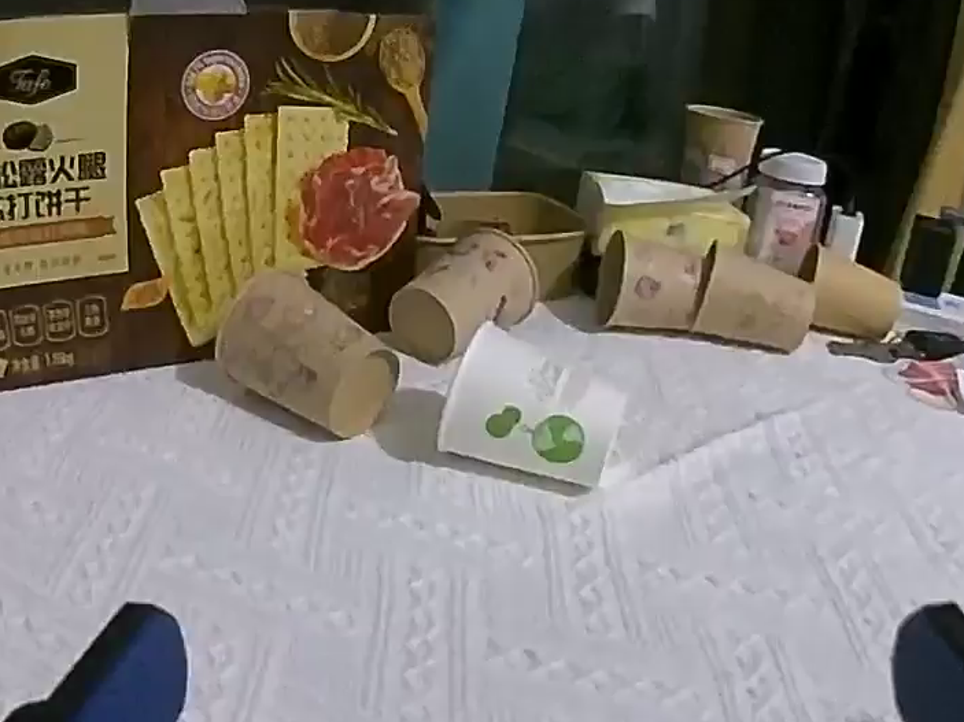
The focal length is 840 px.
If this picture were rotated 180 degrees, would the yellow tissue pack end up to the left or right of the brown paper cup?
left

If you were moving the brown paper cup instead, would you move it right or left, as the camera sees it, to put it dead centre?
right

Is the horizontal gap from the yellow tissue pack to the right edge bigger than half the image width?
no

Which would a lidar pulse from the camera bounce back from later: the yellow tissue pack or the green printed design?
the yellow tissue pack

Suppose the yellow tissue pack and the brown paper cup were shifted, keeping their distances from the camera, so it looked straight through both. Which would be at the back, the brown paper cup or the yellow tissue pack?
the yellow tissue pack

